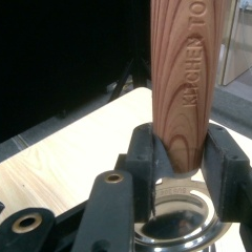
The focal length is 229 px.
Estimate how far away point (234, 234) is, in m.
0.349
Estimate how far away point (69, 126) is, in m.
0.548
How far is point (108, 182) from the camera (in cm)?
6.7
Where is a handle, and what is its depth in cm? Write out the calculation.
Location: (186, 79)
Opposite edges: (152, 86), (213, 86)
Apparent size = 213 - 152 = 61 px
True size ≈ 2.3 cm
Depth = focal length × true size / apparent size = 229 × 2.3 / 61 = 8.6 cm
